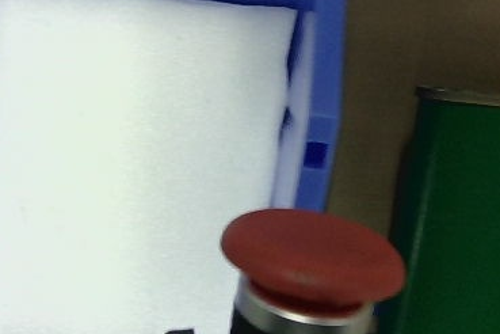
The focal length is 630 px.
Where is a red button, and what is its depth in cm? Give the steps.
Location: (313, 257)
Opposite edges: (222, 243), (404, 274)
Size in the image = √((404 - 222)² + (274 - 243)²) = 185 px
True size ≈ 4.0 cm
Distance = focal length × true size / size in the image = 630 × 4.0 / 185 = 13.6 cm
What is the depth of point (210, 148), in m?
0.361
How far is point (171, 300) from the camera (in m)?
0.380
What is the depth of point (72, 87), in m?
0.357
